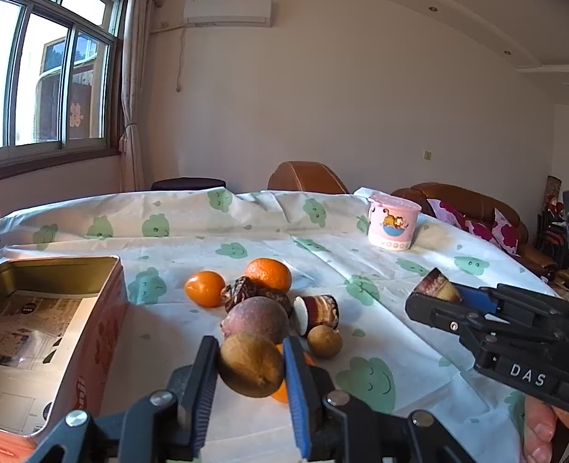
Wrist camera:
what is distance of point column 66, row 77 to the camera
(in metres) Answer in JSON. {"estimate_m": 1.231}
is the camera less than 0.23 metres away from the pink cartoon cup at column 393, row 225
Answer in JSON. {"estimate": false}
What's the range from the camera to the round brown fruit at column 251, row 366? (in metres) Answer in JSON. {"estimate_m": 0.096}
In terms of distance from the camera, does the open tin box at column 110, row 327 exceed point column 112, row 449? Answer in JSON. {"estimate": true}
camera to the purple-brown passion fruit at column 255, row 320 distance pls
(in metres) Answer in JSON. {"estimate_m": 0.178}
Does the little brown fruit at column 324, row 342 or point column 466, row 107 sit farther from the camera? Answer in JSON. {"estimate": "point column 466, row 107"}
